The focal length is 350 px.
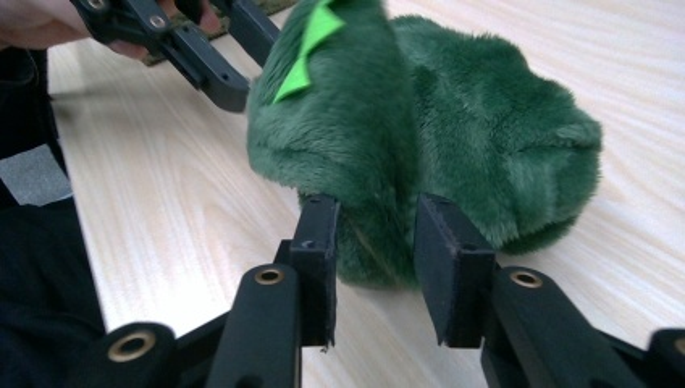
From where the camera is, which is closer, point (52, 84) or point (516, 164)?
point (516, 164)

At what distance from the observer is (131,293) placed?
0.179 m

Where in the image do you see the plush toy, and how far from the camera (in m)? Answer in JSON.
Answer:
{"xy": [451, 122], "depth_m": 0.133}

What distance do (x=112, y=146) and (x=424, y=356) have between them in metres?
0.253

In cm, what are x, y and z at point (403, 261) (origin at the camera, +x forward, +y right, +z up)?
(11.7, 2.0, -2.2)

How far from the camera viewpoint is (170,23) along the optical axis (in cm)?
15.9

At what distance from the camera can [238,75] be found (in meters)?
0.160

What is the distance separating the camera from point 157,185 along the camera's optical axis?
225mm

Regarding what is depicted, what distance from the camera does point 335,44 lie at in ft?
0.321

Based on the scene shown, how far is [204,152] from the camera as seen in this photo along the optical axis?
0.238 m

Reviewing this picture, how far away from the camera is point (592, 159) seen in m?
0.110

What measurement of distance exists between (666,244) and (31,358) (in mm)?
354

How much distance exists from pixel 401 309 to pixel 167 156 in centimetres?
18.6

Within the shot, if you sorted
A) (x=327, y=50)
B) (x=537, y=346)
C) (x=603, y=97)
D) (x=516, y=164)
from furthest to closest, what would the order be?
(x=603, y=97), (x=516, y=164), (x=327, y=50), (x=537, y=346)

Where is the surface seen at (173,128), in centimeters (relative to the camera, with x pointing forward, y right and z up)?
(25.9, -12.5, 4.8)

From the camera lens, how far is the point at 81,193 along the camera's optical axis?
0.230 m

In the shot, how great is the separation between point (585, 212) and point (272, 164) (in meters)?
0.158

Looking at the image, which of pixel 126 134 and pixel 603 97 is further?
pixel 126 134
